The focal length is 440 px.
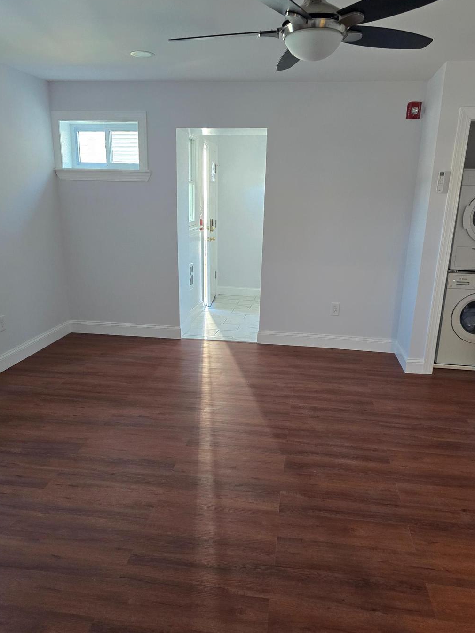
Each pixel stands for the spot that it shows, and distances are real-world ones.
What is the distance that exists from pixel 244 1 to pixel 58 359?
3.20 meters

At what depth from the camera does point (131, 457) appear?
8.55 ft

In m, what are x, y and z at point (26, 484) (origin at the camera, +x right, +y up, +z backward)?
(-1.13, -0.90, -2.35)

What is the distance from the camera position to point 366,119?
13.4 ft

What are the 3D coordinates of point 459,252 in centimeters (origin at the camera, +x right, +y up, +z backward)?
(191, 54, -385)

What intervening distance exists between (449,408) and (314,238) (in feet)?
6.51

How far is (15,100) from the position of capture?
385 centimetres

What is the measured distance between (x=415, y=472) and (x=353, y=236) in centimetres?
245

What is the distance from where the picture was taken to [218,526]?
6.80 ft

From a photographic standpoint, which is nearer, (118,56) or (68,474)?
(68,474)

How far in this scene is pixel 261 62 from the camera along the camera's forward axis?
3414mm

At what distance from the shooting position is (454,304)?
394 centimetres

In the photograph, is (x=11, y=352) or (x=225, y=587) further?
(x=11, y=352)

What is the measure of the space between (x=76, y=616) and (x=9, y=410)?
191cm

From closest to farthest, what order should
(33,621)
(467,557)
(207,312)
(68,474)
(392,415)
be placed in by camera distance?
(33,621), (467,557), (68,474), (392,415), (207,312)

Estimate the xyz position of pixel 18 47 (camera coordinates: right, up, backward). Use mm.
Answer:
(-1547, 1891, -3198)

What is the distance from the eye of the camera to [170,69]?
369cm

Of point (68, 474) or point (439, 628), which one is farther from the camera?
point (68, 474)

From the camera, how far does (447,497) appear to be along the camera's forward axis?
2324mm

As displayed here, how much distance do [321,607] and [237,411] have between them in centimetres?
162

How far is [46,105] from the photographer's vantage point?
14.1ft

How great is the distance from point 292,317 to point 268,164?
1.52m

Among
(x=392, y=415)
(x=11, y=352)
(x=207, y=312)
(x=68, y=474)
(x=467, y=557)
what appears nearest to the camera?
(x=467, y=557)
